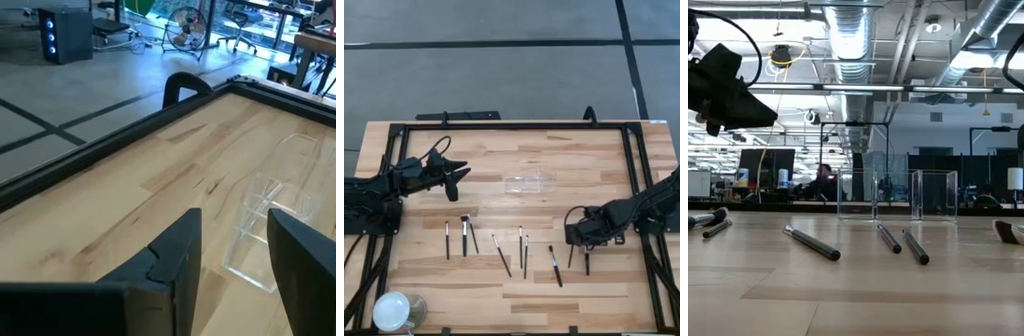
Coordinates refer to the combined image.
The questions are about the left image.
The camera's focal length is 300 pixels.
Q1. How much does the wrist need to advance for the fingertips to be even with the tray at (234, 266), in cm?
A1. 14.9

